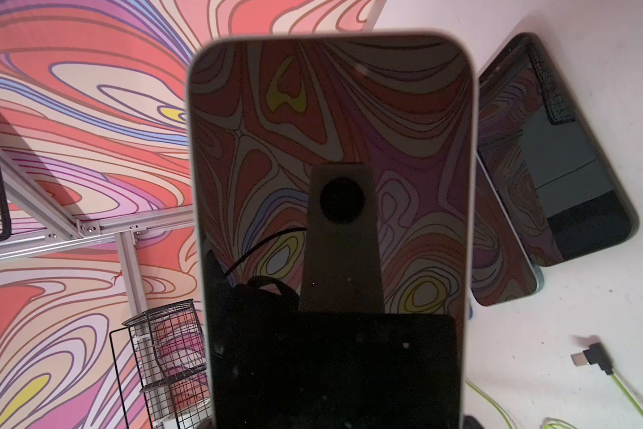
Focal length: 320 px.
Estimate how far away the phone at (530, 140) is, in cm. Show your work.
Real span ≈ 15.1 cm
Edges: (489, 65), (591, 252)
Span in the image = √((591 - 489)² + (252 - 65)²) = 213 px
Distance = focal length · real span / span in the image = 320 · 15.1 / 213 = 22.7 cm
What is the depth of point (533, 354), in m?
0.278
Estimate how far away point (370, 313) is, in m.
0.092
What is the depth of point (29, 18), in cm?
29.6
